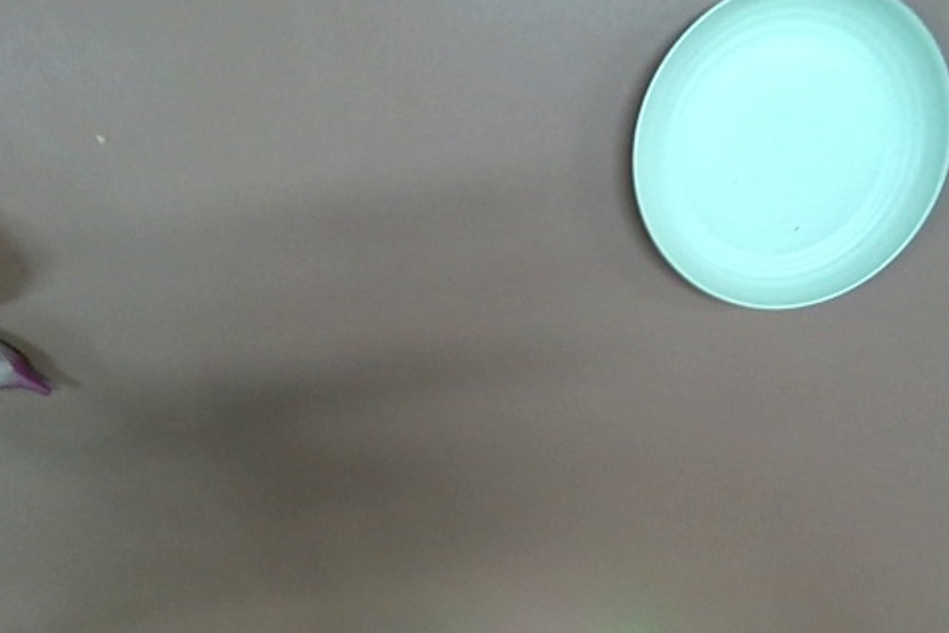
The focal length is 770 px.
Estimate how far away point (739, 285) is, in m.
0.576
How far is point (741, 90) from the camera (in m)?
0.529
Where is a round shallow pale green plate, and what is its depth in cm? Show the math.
Location: (796, 124)
Edge pixels: (685, 32), (901, 247)
Apparent span = sqrt((901 - 685)^2 + (247 - 32)^2) = 305 px
True span ≈ 21.9 cm
Distance = focal length * true span / apparent span = 770 * 21.9 / 305 = 55.3 cm
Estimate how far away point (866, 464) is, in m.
0.656
